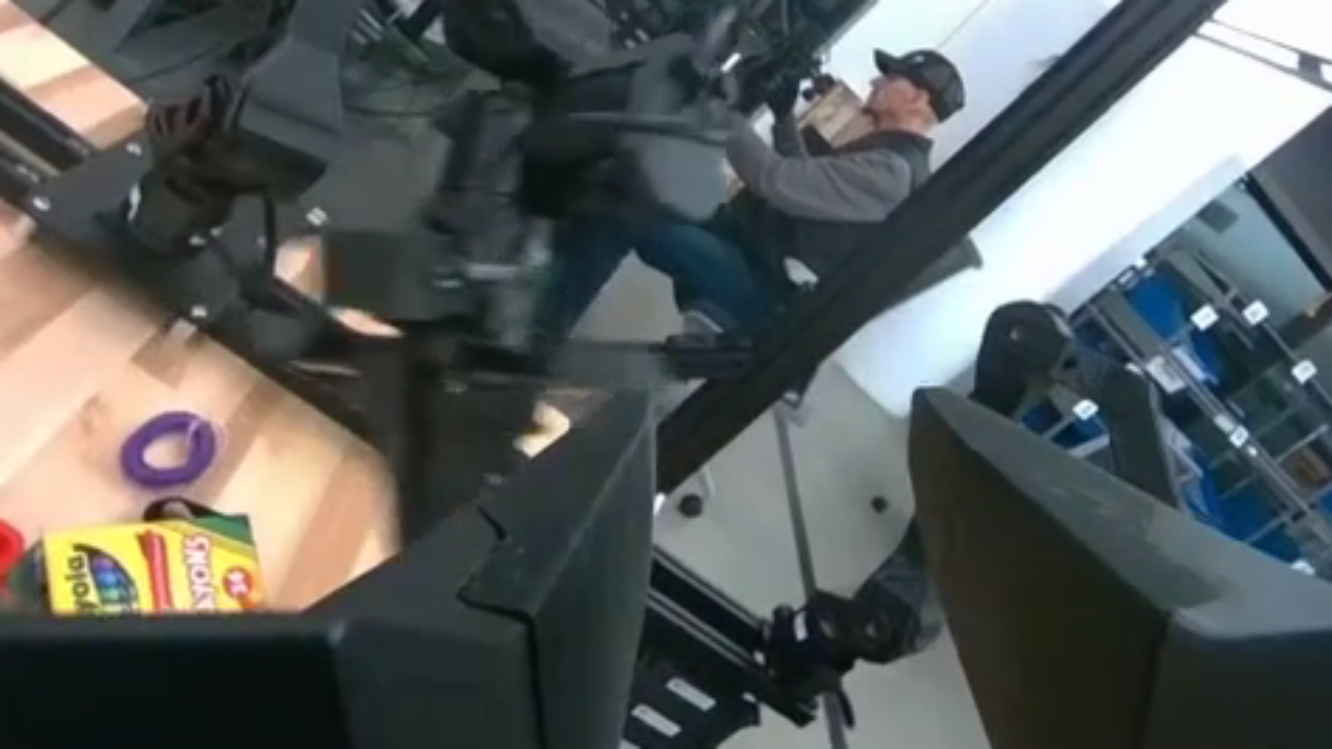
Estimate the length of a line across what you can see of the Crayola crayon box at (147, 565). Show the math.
Actual size ≈ 9.5 cm
Opposite edges: (46, 568), (257, 563)
Size in pixels = √((257 - 46)² + (568 - 563)²) = 211 px
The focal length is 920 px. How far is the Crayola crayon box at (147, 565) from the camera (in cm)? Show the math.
Depth = focal length · actual size / size in pixels = 920 · 9.5 / 211 = 41.4 cm
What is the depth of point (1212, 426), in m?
4.420
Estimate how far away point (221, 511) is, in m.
0.523
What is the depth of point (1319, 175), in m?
4.403
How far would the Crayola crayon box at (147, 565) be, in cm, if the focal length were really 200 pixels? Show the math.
Depth = focal length · actual size / size in pixels = 200 · 9.5 / 211 = 9.0 cm
